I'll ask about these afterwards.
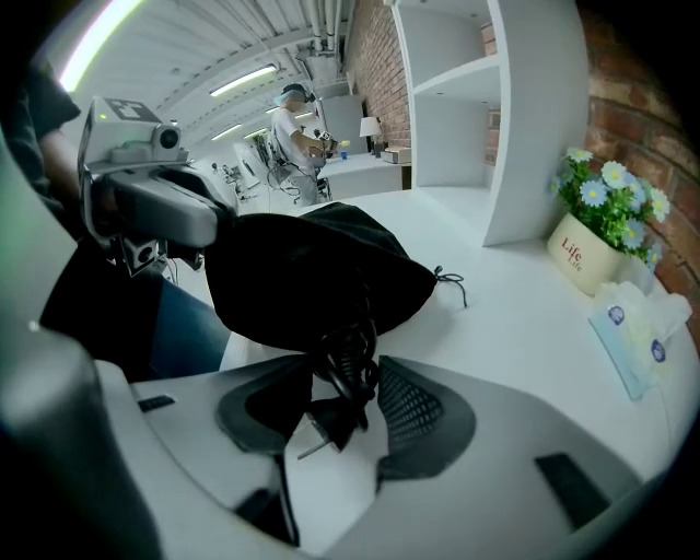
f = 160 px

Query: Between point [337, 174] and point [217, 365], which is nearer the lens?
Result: point [217, 365]
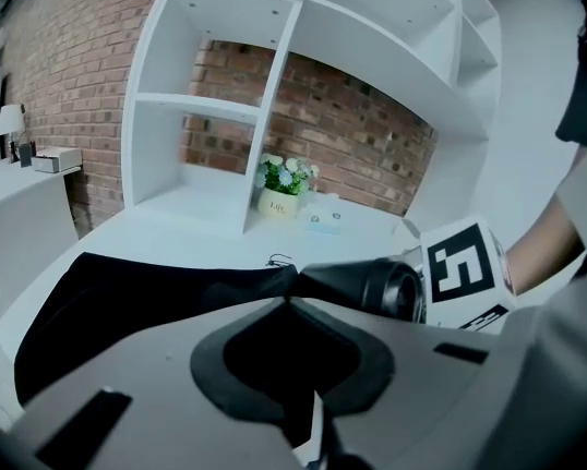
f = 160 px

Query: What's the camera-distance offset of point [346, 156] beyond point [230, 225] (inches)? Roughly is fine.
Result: 9 inches
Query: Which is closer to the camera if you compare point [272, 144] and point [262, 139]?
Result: point [262, 139]
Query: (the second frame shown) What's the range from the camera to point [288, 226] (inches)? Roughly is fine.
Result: 18 inches
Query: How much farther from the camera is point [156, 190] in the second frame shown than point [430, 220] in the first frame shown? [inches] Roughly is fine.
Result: 3 inches
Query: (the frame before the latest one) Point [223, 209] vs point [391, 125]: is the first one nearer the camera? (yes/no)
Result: yes
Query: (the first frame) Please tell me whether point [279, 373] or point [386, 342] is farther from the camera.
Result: point [386, 342]
